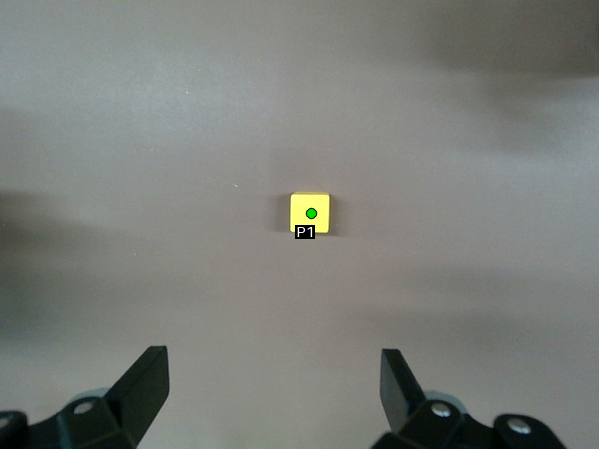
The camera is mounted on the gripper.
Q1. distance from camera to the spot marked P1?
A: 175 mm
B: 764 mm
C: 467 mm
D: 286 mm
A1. C

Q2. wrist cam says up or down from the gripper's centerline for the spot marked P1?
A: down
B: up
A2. B

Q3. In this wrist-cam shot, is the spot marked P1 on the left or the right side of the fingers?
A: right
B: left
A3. A

